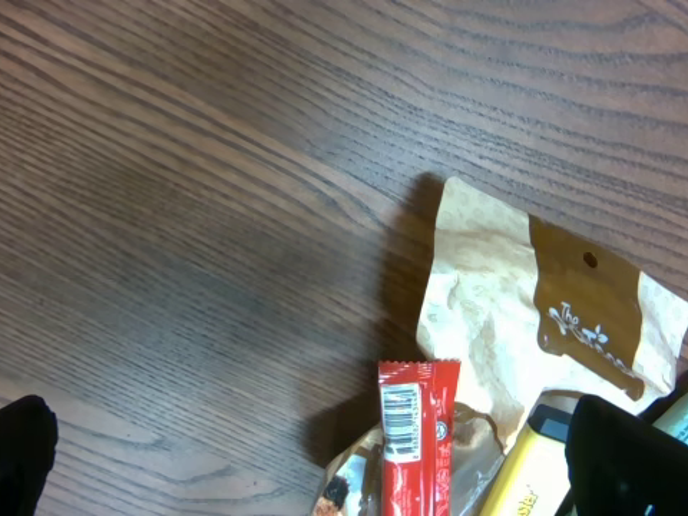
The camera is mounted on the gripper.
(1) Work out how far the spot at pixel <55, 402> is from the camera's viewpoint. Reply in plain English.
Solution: Maybe 22.2cm.
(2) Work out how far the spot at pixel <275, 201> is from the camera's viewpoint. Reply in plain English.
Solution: Maybe 21.3cm.
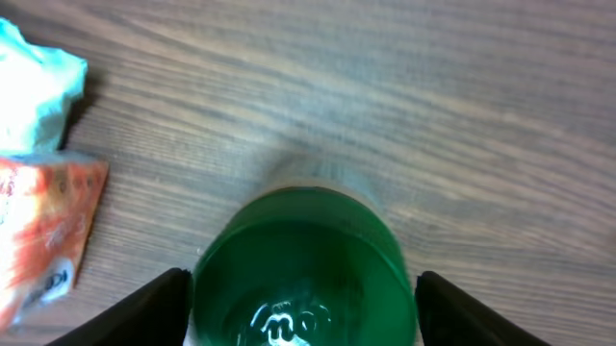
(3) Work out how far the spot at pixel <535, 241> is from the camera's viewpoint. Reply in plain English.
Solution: Maybe 18.2cm.
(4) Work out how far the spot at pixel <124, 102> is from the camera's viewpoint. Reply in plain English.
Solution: Maybe 17.0cm.
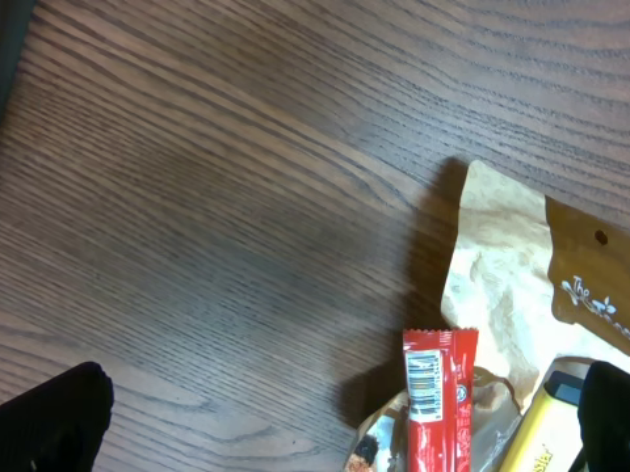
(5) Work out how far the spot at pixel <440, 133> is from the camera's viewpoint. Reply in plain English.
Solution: Maybe 20.8cm.
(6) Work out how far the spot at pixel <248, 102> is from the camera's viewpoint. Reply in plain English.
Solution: Maybe 20.7cm.
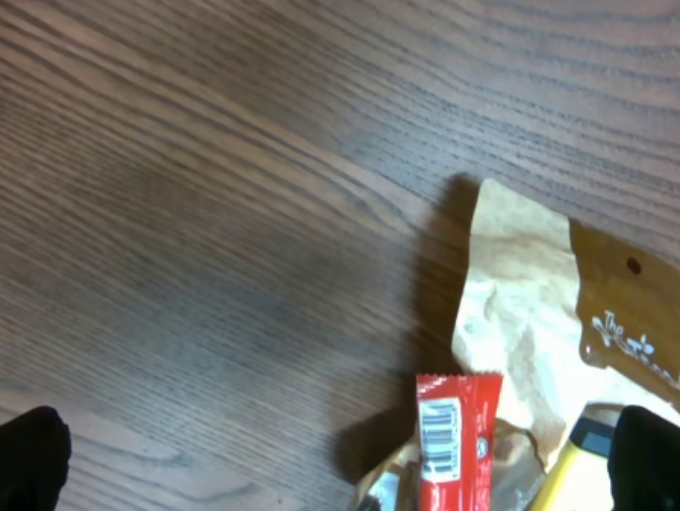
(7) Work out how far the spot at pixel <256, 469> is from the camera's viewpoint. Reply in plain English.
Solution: Maybe 24.1cm.
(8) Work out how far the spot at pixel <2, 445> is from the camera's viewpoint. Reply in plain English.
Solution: Maybe 7.4cm.
